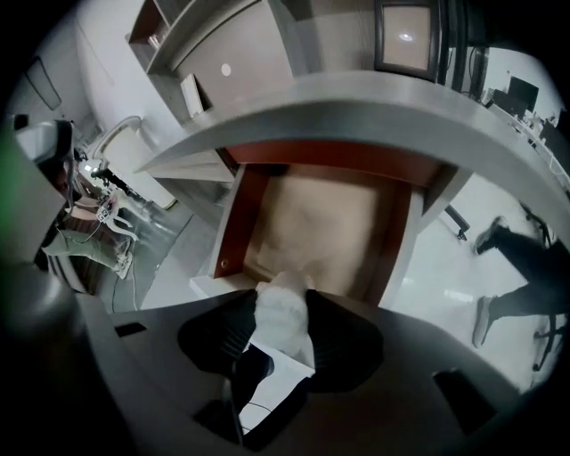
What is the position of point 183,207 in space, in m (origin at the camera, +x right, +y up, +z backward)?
(-0.799, 0.127, -0.887)

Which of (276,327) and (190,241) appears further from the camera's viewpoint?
(190,241)

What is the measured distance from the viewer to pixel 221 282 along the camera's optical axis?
0.153 meters

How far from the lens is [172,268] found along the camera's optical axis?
676mm

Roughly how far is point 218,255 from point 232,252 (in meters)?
0.023

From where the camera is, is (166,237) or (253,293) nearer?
(253,293)

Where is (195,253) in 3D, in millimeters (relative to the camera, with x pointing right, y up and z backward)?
(-629, -207, -818)

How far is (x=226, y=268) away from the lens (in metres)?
0.172

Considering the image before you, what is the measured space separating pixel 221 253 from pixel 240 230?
0.040m

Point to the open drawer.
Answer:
[242, 223]

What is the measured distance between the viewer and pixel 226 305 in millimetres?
63

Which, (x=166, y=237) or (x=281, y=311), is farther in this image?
(x=166, y=237)

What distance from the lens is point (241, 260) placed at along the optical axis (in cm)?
19.5

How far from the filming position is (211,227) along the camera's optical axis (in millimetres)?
892

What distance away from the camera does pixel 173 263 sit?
681mm

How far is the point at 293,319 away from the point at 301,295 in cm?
1.8

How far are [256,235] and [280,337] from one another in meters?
0.144

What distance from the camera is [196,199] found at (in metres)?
0.714
